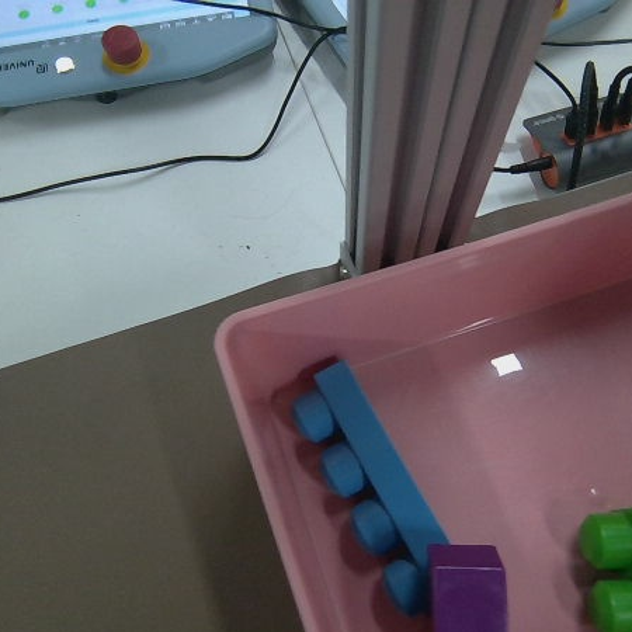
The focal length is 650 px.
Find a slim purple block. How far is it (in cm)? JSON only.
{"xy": [469, 610], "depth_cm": 27.5}
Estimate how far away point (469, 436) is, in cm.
36.1
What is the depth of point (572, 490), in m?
0.353
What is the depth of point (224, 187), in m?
0.537
